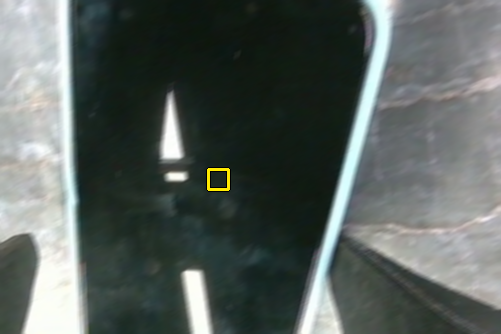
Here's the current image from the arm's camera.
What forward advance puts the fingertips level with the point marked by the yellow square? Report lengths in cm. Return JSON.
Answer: {"value_cm": 0.8}
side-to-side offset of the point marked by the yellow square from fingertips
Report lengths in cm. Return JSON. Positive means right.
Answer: {"right_cm": 1.0}
